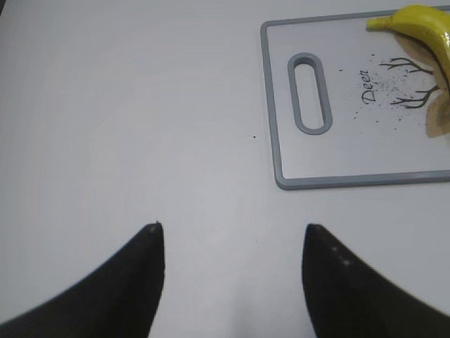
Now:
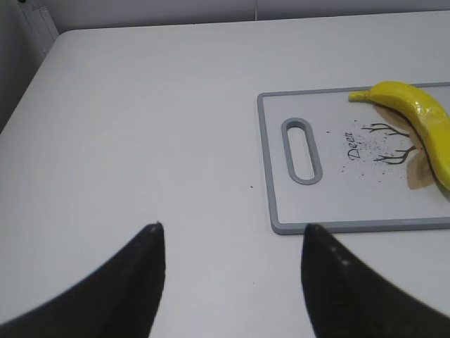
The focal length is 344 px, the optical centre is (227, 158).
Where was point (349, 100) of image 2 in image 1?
[367, 28]
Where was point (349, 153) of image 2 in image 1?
[364, 96]
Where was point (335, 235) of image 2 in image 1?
[342, 190]
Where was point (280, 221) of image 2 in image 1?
[284, 176]
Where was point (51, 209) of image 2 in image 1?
[41, 165]
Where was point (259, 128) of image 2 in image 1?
[263, 66]
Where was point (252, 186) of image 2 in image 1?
[254, 136]
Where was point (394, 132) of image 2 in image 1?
[416, 69]
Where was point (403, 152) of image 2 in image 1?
[425, 93]
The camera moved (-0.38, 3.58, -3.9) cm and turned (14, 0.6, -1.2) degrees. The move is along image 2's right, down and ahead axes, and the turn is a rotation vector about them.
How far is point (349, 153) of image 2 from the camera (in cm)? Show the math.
Match in image 1: (364, 96)
Lens distortion: small
Without the rotation = (364, 96) rotated by (-14, -0.6, 1.2) degrees = (358, 184)
Shift in y = 184 - 153 = 31 px
Pixels from centre = 184 - 158 = 26 px
Depth = (focal length * move down - pixels from centre * move ahead) / shift = (344 * 3.58 - 26 * (-3.9)) / 31 = (1231.52 - (-101.4)) / 31 = 1332.92 / 31 = 43.0 cm
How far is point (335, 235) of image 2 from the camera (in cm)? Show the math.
Match in image 1: (342, 190)
Lens distortion: small
Without the rotation = (342, 190) rotated by (-14, -0.6, 1.2) degrees = (343, 281)
Shift in y = 281 - 235 = 46 px
Pixels from centre = 281 - 158 = 123 px
Depth = (focal length * move down - pixels from centre * move ahead) / shift = (344 * 3.58 - 123 * (-3.9)) / 46 = (1231.52 - (-479.7)) / 46 = 1711.22 / 46 = 37.2 cm
